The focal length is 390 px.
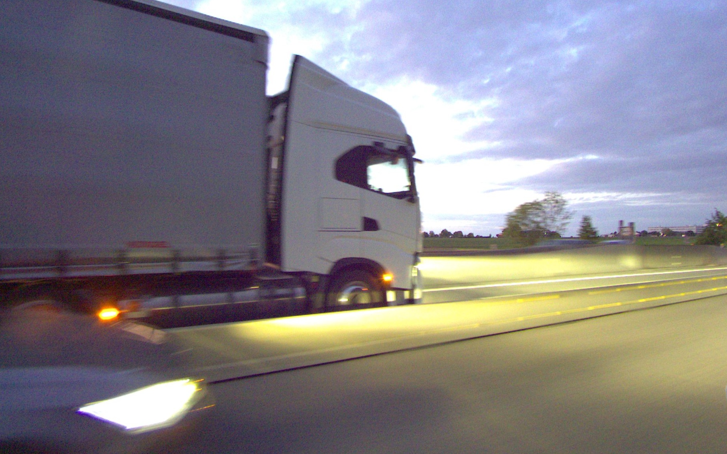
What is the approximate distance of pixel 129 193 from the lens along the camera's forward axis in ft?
14.4

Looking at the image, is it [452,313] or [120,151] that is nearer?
[120,151]

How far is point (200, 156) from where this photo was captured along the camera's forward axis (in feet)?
15.8

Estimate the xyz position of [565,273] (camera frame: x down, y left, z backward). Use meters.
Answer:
(1.72, -7.71, -14.87)

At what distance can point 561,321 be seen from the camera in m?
6.81

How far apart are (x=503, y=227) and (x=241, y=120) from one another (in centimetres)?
5173

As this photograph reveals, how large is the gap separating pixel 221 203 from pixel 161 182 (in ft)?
2.26

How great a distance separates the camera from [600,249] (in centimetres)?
1680

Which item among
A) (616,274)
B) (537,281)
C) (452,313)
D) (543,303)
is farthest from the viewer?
(616,274)

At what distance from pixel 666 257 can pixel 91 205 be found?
23.9 m

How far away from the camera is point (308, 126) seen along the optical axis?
222 inches

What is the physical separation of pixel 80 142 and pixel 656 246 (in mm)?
22917

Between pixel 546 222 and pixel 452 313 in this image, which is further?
pixel 546 222

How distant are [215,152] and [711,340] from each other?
24.7 ft

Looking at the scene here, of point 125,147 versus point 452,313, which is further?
point 452,313

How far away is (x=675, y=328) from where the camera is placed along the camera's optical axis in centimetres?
653

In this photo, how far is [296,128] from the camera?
5.50 m

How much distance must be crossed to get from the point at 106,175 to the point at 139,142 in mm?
502

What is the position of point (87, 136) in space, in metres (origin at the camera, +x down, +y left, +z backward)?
(-0.91, 2.91, -4.19)

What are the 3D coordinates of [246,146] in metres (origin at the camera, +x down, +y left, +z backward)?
(-0.99, 1.51, -5.10)

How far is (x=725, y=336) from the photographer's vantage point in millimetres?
5898

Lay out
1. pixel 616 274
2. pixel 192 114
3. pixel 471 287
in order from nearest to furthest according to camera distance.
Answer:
pixel 192 114
pixel 471 287
pixel 616 274

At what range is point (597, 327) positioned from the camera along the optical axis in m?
6.54
